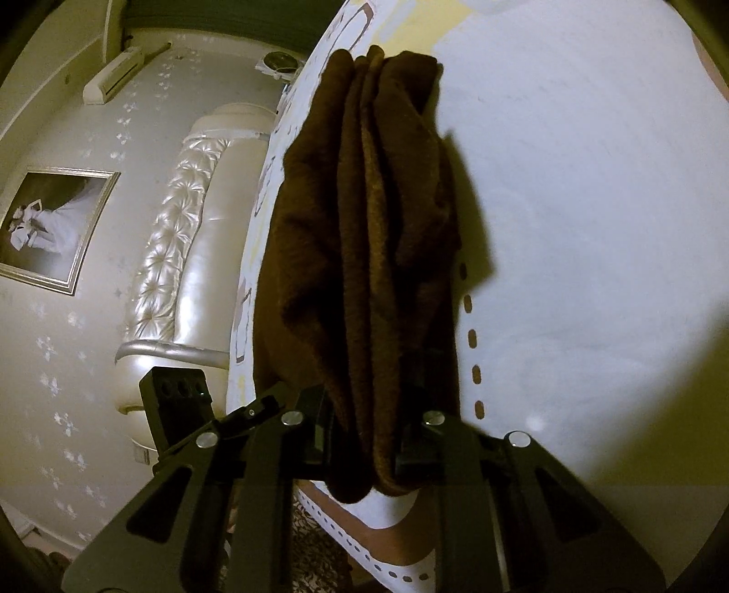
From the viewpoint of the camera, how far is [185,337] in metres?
0.984

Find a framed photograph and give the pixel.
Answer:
(49,227)

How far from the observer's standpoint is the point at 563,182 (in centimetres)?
6.4

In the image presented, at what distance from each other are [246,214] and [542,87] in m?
1.367

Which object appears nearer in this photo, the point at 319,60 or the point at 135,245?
the point at 319,60

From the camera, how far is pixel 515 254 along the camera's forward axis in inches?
3.13

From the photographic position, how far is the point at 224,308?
3.520 ft

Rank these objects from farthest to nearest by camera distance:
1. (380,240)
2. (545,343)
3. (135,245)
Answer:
(135,245) > (380,240) > (545,343)

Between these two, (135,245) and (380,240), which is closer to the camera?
(380,240)

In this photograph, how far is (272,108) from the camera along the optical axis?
1744mm

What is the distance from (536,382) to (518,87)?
0.110m

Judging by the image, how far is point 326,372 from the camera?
0.093 metres

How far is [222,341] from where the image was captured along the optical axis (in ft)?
3.369

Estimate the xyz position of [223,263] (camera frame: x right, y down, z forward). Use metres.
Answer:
(-0.634, -0.143, 1.130)

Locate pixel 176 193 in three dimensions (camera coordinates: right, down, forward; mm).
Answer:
(-1029, -556, 1191)

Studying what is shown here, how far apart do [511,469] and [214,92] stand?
2.684 m

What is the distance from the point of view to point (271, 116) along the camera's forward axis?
4.869ft

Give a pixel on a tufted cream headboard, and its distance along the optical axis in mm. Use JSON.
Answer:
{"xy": [181, 255], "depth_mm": 1094}

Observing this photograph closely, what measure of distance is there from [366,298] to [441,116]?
106 millimetres
